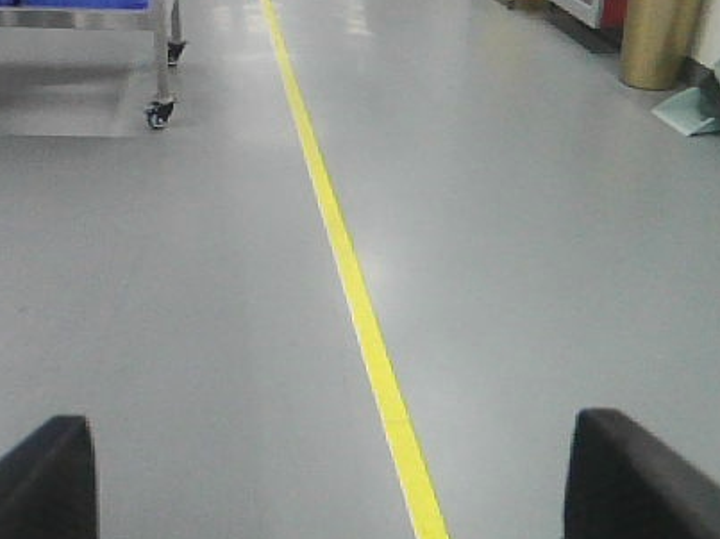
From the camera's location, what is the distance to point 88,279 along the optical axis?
2.07m

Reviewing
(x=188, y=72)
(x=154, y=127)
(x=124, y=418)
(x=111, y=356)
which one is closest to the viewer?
(x=124, y=418)

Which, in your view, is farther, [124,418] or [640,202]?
[640,202]

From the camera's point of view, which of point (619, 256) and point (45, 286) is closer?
point (45, 286)

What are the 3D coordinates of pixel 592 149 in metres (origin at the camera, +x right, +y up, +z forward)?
(0.782, 0.406, 2.989)

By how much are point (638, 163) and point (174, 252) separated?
156.7 cm

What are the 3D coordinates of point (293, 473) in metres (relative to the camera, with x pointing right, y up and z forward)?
(-0.115, -0.358, 1.549)

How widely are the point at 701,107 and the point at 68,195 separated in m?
2.25

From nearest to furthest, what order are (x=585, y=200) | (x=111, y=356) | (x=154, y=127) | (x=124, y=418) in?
1. (x=124, y=418)
2. (x=111, y=356)
3. (x=585, y=200)
4. (x=154, y=127)

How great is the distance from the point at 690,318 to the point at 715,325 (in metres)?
0.06

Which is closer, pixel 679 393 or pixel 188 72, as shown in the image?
pixel 679 393

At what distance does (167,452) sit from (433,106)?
2044mm

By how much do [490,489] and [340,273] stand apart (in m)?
0.78

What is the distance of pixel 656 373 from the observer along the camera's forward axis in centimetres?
188.4

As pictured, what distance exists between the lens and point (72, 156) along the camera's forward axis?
2.69m

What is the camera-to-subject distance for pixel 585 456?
14.4 centimetres

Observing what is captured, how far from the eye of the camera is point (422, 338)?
1.95 meters

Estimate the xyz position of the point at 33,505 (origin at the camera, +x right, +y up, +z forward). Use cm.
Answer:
(-3.9, -2.8, 10.6)

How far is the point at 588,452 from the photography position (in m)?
0.14

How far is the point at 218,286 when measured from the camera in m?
2.08

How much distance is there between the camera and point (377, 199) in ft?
8.37

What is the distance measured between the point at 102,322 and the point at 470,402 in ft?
2.67

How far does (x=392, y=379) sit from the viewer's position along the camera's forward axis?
1.81 m
